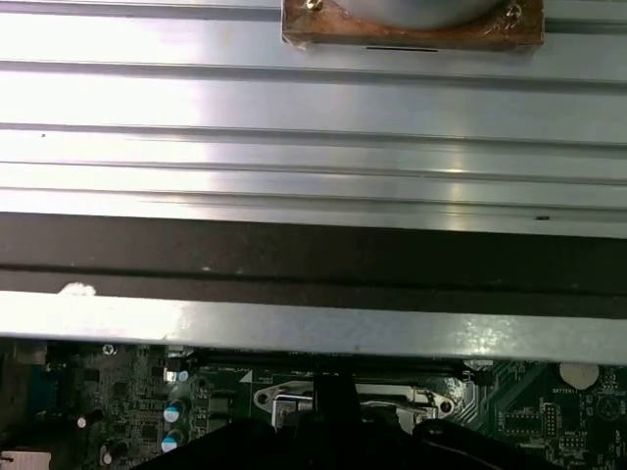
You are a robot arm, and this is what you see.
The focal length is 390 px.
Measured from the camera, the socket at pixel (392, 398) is eight inches away.
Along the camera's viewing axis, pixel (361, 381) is eight inches out.
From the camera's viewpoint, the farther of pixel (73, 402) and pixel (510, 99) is pixel (510, 99).
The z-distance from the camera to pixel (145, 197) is nine inches.
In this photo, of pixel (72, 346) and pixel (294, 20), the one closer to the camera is pixel (72, 346).
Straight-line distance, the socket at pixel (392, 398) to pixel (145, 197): seven inches.
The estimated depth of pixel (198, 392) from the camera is eight inches.
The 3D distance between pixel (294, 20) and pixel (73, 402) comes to ten inches.
